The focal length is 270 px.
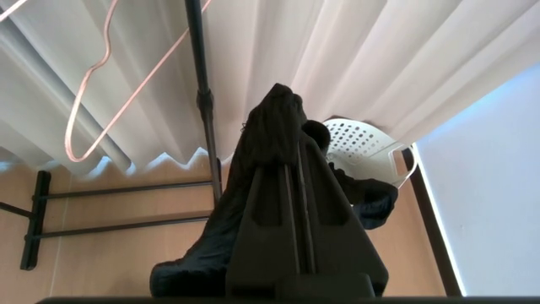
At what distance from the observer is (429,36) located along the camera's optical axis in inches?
26.40

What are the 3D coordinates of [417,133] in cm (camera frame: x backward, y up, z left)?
(-127.4, 8.9, -70.1)

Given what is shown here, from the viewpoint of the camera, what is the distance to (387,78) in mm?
852

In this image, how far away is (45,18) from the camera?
1.713 ft

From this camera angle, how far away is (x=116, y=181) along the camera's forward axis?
1.217 metres

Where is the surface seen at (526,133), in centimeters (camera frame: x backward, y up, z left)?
(-88.9, 6.2, -85.6)

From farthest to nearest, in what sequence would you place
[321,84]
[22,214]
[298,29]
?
[22,214] > [321,84] > [298,29]

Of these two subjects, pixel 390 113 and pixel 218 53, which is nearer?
pixel 218 53

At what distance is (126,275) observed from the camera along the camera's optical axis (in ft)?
3.511

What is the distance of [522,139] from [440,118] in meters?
0.299

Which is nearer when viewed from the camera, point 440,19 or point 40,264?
point 440,19

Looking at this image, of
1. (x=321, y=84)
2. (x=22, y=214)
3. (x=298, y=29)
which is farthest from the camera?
(x=22, y=214)

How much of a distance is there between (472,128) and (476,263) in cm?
55.6

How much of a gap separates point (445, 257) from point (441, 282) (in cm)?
12.7

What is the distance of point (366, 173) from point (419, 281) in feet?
1.845

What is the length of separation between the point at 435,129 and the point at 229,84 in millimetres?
1000

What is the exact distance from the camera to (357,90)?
3.010ft

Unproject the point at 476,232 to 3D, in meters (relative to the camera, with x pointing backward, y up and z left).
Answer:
(-1.094, -0.330, -0.847)

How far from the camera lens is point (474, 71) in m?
0.835

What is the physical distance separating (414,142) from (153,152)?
1.275 metres

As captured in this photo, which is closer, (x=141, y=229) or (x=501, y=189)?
(x=501, y=189)

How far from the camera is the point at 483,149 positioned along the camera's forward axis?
1.044 meters

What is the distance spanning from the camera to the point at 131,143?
1.036 metres
